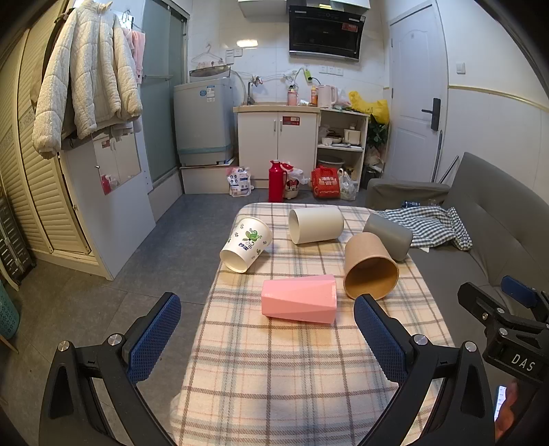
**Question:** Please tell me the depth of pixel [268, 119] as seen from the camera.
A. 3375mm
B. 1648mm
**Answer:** B

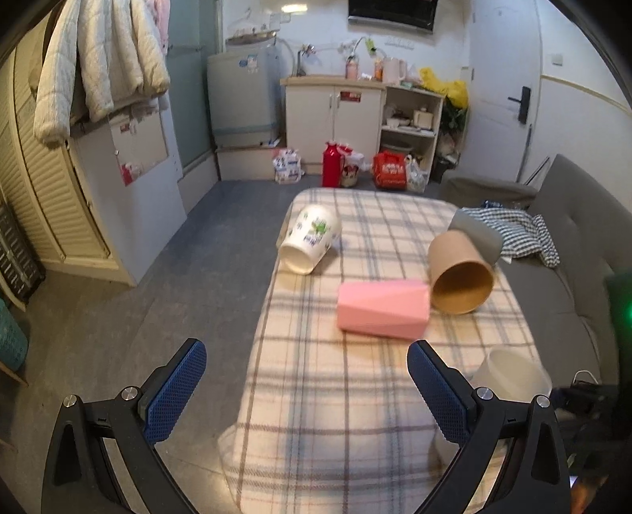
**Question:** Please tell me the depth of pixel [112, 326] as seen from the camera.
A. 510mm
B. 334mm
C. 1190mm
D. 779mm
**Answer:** D

